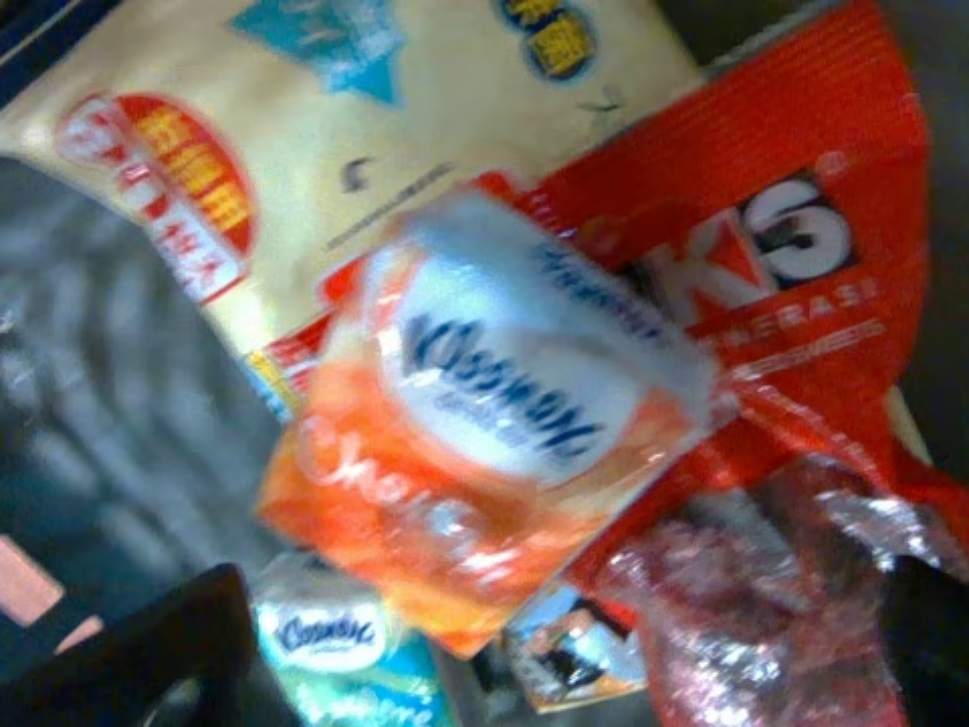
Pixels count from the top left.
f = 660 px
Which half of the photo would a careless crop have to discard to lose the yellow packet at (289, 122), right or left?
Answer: left
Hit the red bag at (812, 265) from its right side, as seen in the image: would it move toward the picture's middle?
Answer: yes
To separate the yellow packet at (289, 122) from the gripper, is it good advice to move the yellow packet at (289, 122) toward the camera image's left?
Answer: yes
